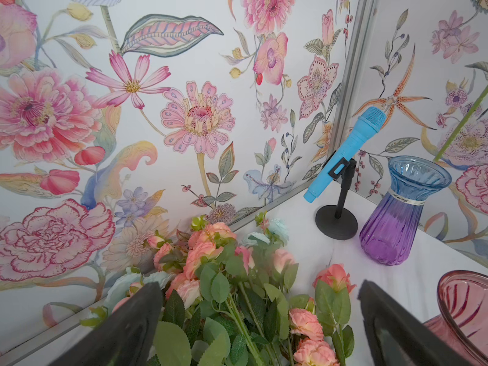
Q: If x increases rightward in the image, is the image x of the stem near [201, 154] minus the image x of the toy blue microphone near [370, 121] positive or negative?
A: negative
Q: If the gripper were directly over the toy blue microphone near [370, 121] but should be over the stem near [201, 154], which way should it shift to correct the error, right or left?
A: left
